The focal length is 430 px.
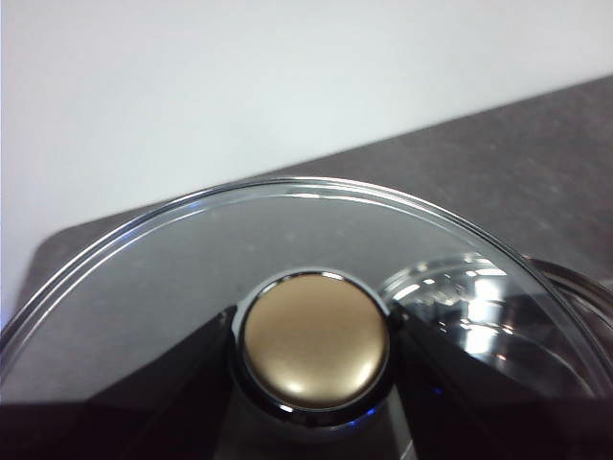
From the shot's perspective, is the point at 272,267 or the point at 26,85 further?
the point at 26,85

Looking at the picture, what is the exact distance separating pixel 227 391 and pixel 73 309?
10.6 centimetres

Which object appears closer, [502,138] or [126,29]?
[126,29]

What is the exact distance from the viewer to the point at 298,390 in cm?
9.6

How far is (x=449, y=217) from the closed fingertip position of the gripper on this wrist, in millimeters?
95

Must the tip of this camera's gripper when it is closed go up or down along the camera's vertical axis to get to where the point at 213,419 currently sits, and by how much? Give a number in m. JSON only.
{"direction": "down", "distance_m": 0.018}

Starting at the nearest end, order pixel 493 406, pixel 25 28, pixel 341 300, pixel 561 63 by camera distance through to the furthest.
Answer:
1. pixel 493 406
2. pixel 341 300
3. pixel 25 28
4. pixel 561 63

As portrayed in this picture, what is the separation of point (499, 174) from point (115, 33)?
24.73 inches

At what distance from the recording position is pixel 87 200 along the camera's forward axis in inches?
30.53

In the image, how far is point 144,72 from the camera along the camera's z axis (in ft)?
2.189

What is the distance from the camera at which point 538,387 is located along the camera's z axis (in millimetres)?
168

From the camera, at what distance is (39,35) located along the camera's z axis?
601mm

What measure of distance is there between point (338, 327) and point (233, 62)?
2.197 feet

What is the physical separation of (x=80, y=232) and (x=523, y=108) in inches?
34.84

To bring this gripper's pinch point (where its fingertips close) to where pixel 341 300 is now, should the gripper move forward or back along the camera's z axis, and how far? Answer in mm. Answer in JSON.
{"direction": "back", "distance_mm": 23}

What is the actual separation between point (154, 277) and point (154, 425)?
5.09 inches

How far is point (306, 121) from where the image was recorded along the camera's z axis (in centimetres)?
78.8

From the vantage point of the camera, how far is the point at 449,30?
75.2 centimetres

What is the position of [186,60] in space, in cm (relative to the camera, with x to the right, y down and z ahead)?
(-19.6, -26.2, 67.4)

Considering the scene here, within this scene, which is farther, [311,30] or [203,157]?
[203,157]

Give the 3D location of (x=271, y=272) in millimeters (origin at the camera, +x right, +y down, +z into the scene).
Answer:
(-20, 20, 202)

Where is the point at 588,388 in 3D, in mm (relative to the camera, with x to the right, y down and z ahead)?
(99, 57, 158)

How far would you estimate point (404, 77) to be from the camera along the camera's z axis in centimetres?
78.5

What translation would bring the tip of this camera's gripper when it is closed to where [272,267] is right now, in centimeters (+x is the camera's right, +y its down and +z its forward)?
(-1.9, -0.9, 7.1)

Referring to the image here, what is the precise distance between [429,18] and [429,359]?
2.494 feet

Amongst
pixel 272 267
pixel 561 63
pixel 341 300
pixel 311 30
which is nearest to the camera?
pixel 341 300

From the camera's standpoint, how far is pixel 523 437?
0.061 m
